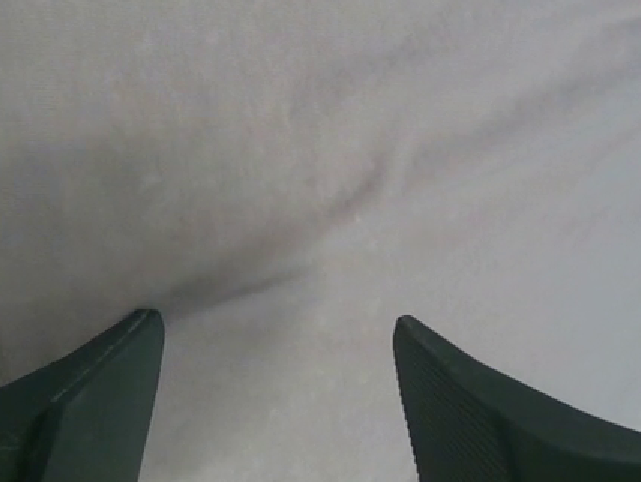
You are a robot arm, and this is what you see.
<question>Who's farther from the camera here, the spot at (469,364) or the spot at (240,198)?</question>
<answer>The spot at (240,198).</answer>
<question>Would you say the spot at (96,451) is behind the spot at (278,449), depth-wise, from the camera's view? Return a boolean.</question>
<answer>False</answer>
<question>I need to know if the spot at (87,295) is closer than 3 inches to the camera. Return a boolean.</question>
<answer>False</answer>
<question>From the camera, how far is the spot at (581,374)?</question>
<answer>11.6 inches.</answer>
